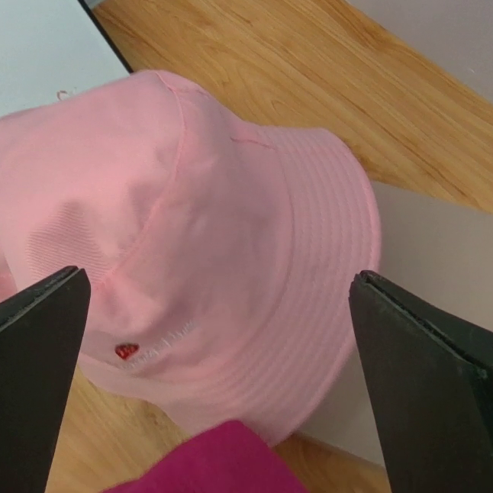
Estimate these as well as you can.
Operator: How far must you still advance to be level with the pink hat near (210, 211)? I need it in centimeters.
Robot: 6.3 centimeters
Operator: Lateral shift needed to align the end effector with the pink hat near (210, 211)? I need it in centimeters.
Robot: 0.3 centimeters left
